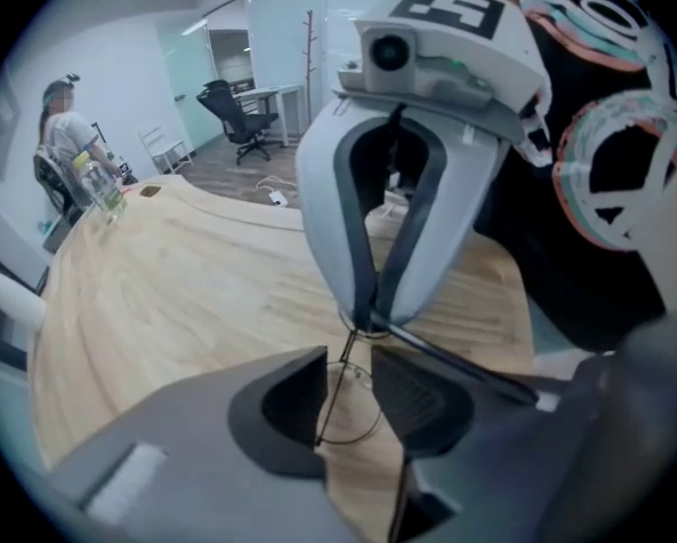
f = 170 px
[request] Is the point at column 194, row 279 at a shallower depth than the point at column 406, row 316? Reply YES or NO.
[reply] NO
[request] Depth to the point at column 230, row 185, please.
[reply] ~62.9 in
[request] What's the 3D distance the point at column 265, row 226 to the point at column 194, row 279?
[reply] ~4.1 in
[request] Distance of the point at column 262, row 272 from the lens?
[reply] ~6.7 in
